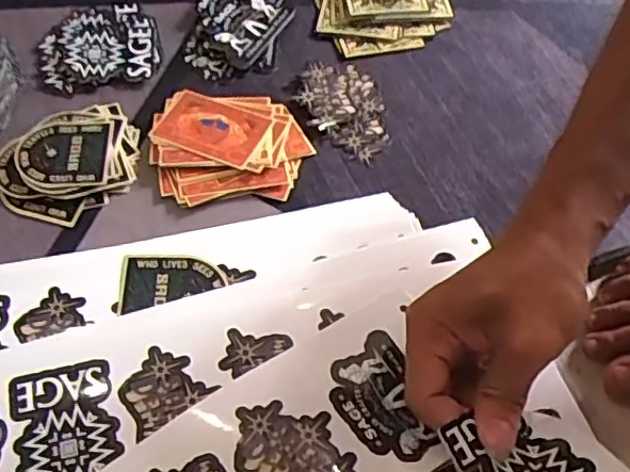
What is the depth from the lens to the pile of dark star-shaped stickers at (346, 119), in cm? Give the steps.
Opposite edges: (298, 74), (389, 143)
Real size across the line of sight ≈ 8.8 cm
Apparent size = √((389 − 298)² + (143 − 74)²) = 114 px
Focal length ≈ 630 px
Distance = focal length × real size / apparent size = 630 × 8.8 / 114 = 48.6 cm
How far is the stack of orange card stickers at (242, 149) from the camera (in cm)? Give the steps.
Opposite edges: (148, 151), (316, 151)
Real size across the line of sight ≈ 12.4 cm
Apparent size = 316 − 148 = 168 px
Distance = focal length × real size / apparent size = 630 × 12.4 / 168 = 46.5 cm
